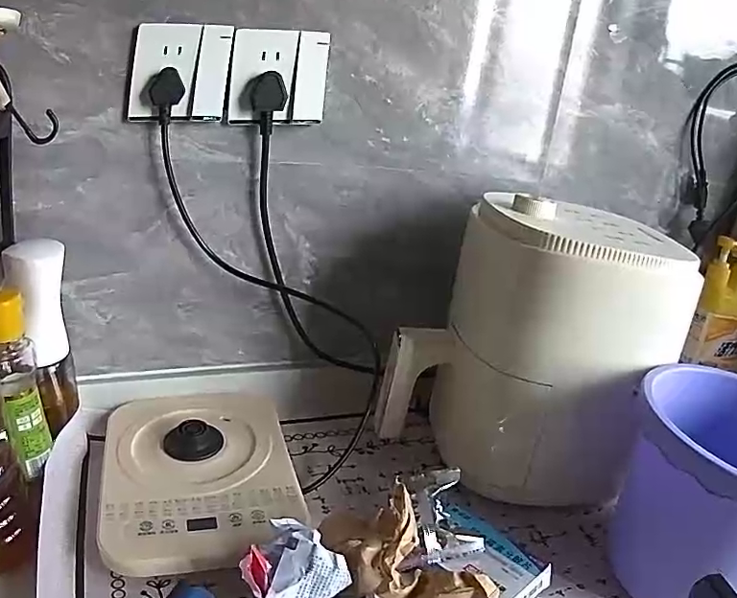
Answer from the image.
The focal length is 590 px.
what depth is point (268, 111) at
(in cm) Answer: Somewhere near 50.7 centimetres.
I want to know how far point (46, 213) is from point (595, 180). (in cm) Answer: Looks like 58.6 centimetres.
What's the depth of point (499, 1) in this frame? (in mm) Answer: 543 millimetres.
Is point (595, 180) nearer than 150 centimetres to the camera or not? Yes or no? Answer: yes
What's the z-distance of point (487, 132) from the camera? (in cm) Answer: Approximately 59.7 centimetres.
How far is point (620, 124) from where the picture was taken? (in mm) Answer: The depth is 636 millimetres.
